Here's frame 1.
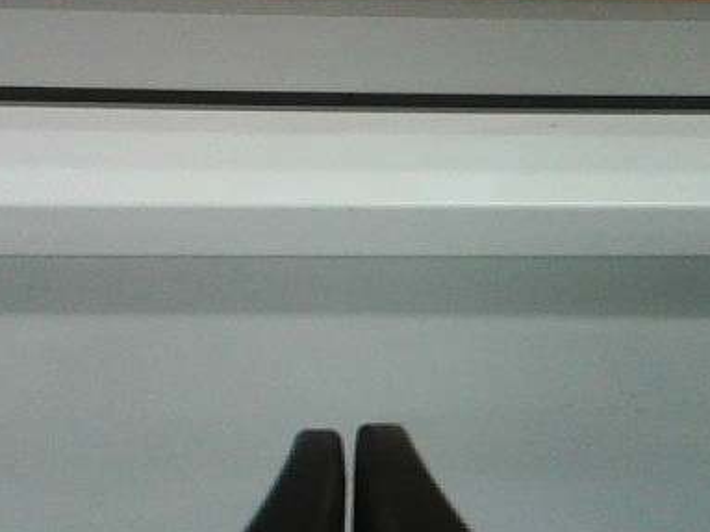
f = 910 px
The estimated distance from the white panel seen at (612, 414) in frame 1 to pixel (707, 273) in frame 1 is 7 centimetres.
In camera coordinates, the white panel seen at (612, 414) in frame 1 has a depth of 36 centimetres.
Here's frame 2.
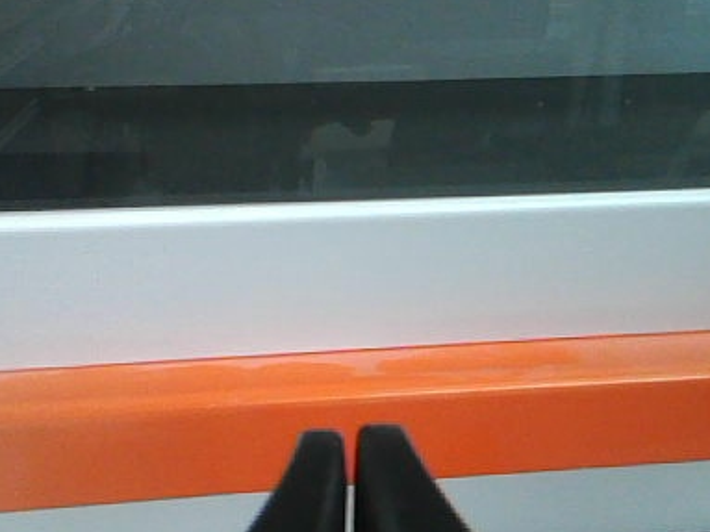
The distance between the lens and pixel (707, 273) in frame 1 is 32 centimetres.
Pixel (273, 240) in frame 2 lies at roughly 21 centimetres from the camera.
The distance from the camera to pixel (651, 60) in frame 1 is 34 centimetres.
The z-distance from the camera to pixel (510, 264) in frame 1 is 31 centimetres.
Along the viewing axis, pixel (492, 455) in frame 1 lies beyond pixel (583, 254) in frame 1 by 6 centimetres.
